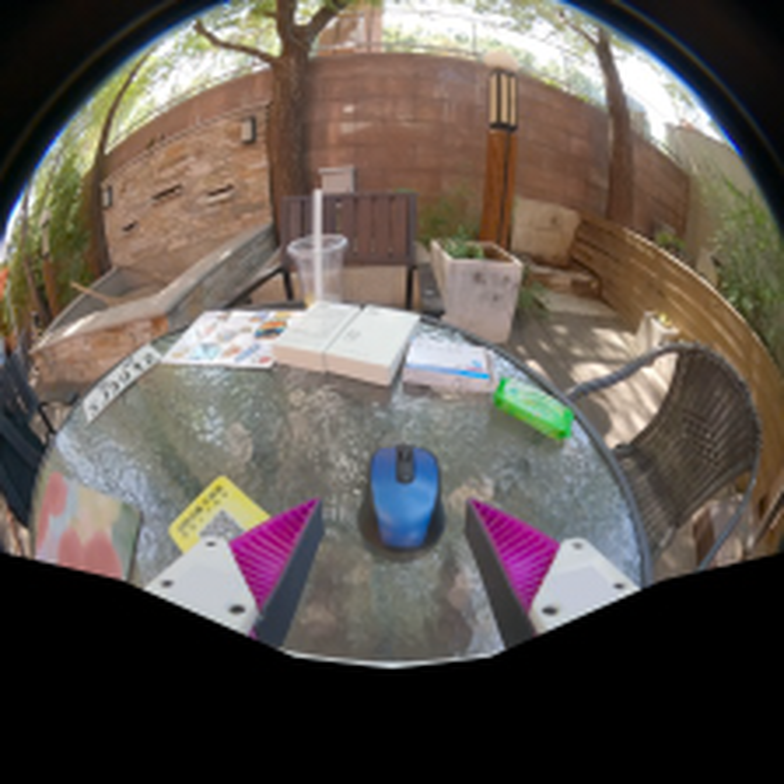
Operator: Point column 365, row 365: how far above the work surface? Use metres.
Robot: 0.019m.
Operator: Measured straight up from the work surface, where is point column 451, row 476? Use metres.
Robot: 0.000m.
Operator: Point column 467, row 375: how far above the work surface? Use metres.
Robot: 0.016m.
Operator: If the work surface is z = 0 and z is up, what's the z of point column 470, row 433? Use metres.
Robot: 0.000m.
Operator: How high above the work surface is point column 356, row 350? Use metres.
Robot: 0.026m.
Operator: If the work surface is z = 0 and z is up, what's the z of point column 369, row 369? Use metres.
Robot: 0.016m.
